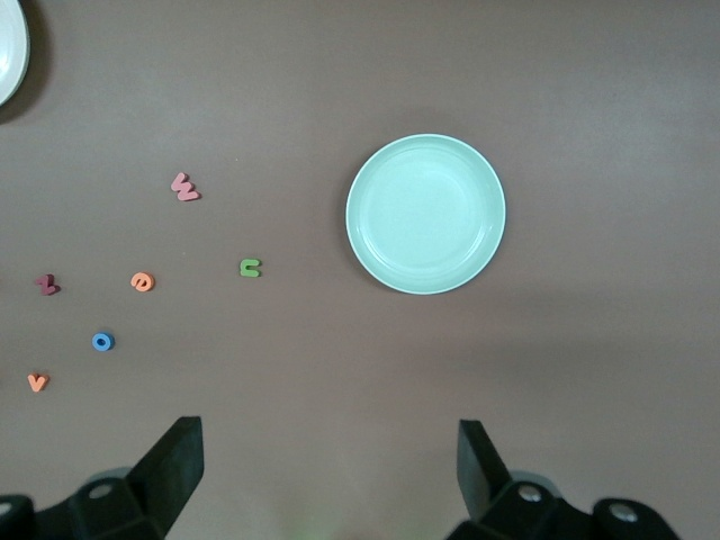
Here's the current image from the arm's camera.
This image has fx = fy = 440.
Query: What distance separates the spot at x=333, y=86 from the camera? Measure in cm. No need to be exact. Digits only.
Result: 53
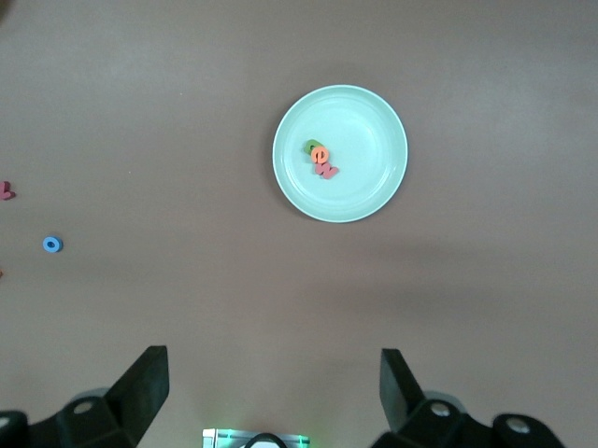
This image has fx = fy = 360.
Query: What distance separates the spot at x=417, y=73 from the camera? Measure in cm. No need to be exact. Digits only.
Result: 53
